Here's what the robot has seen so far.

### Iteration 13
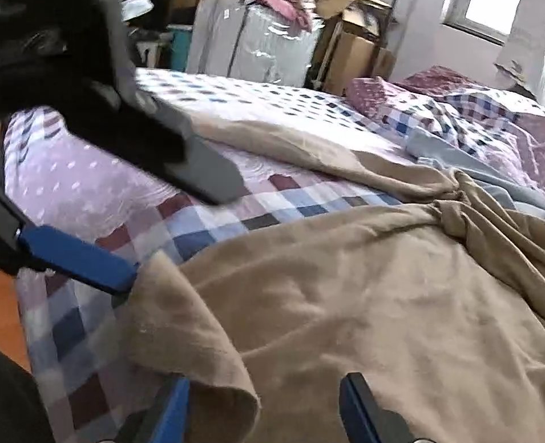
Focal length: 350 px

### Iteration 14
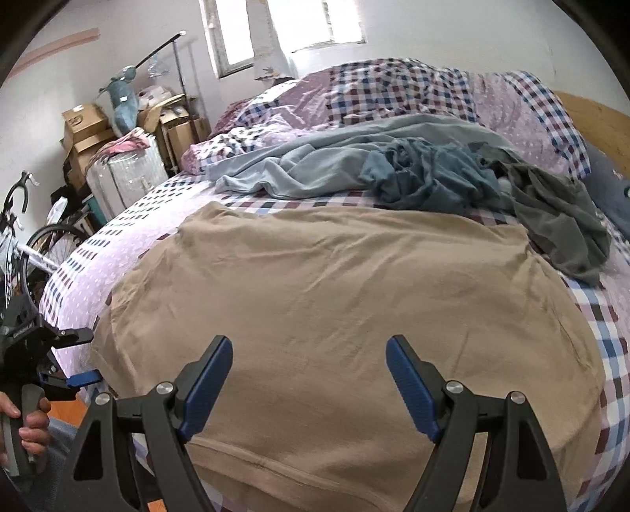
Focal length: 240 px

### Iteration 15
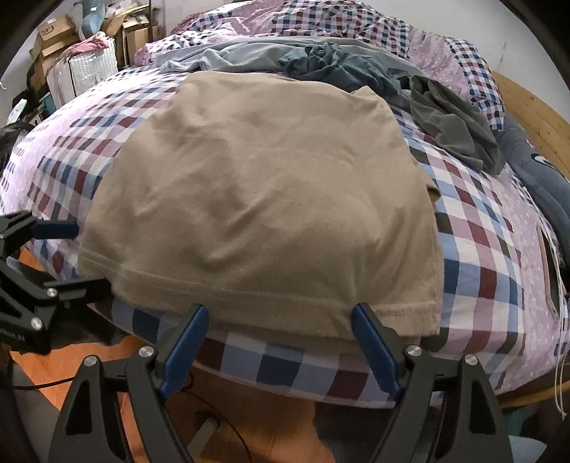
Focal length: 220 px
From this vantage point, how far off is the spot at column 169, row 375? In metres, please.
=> 0.062
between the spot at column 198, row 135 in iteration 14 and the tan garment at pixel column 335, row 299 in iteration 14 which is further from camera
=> spot at column 198, row 135 in iteration 14
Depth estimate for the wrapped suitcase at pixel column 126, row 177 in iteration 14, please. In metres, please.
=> 0.943
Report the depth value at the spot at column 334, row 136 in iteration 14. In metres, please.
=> 0.580
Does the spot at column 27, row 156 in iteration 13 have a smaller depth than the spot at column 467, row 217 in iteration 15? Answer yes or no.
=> no
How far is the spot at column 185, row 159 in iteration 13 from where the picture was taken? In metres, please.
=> 0.094
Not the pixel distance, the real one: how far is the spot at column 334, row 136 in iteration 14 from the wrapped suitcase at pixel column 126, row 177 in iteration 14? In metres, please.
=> 1.119
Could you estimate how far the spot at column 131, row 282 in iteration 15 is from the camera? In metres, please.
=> 0.121
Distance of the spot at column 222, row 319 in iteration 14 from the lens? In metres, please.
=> 0.205
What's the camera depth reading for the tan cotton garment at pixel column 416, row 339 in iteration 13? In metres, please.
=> 0.169
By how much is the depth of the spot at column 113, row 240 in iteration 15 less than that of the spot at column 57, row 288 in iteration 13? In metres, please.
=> 0.075
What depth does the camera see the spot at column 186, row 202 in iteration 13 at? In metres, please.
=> 0.242
